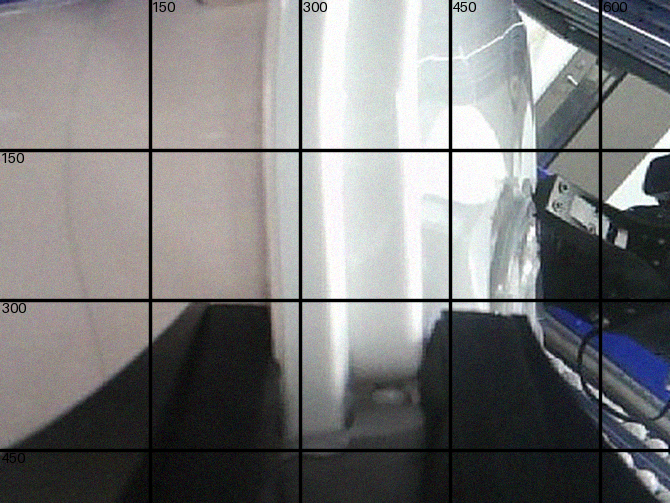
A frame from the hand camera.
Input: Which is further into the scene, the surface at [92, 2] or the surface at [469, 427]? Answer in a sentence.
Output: Between the surface at [469, 427] and the surface at [92, 2], the one that lies farther from the camera is the surface at [92, 2].
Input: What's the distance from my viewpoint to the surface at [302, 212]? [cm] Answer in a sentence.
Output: Measured from the camera, the surface at [302, 212] is 10.1 cm away.
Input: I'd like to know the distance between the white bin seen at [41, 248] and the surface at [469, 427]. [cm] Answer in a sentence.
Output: The distance from the white bin seen at [41, 248] to the surface at [469, 427] is 7.6 cm.
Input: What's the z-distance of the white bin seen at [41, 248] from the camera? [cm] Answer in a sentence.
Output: As far as I can tell, the white bin seen at [41, 248] is 13.1 cm from the camera.
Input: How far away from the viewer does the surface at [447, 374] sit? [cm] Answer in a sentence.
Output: From the lens, the surface at [447, 374] is about 9.8 cm away.
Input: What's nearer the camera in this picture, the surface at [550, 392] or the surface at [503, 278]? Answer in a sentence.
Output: Between the surface at [550, 392] and the surface at [503, 278], the one more in the foreground is the surface at [550, 392].
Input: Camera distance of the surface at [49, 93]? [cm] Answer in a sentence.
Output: In this image, the depth of the surface at [49, 93] is roughly 13.1 cm.
